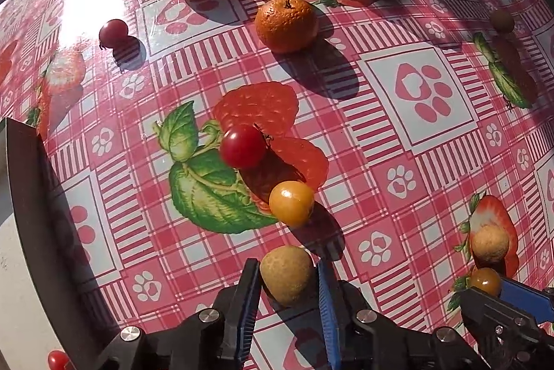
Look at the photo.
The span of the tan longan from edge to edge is 2.3 centimeters.
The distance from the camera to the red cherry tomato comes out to 12.1 centimeters.
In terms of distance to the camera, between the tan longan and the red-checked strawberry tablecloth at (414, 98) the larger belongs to the red-checked strawberry tablecloth.
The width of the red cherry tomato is 2.2 centimeters.
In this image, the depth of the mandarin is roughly 11.7 centimeters.
